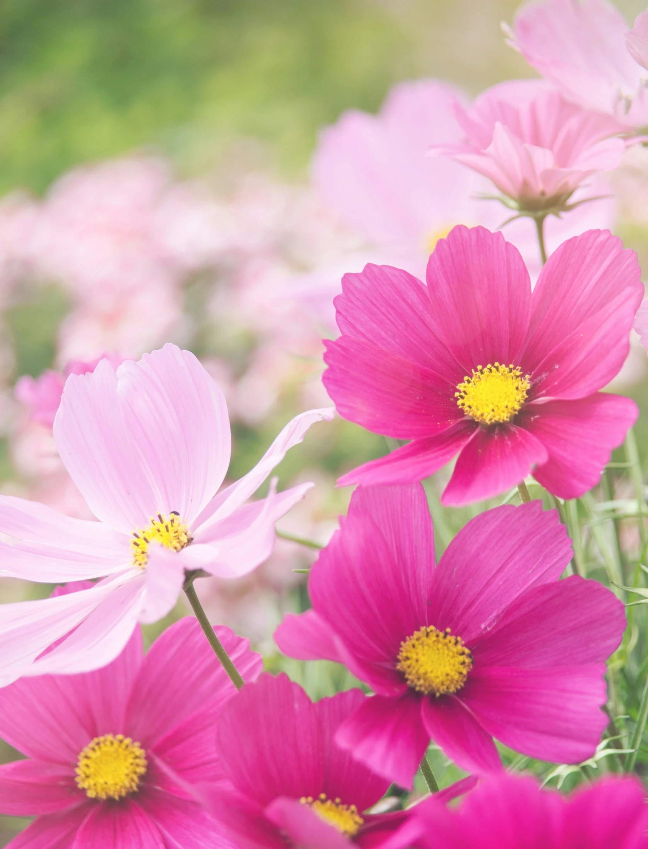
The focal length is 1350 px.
the pink cosmos flower located at (458, 634) z distance from camera	29.7cm
the yellow disc floret located at (492, 393) measured width	1.7cm
estimated width of the pink cosmos flower located at (458, 634)	6.7cm
estimated width of the dark pink petal located at (377, 578)	2.5cm
camera depth of the dark pink petal located at (377, 578)	28.8cm
the flower stem located at (211, 634) breadth	0.2cm
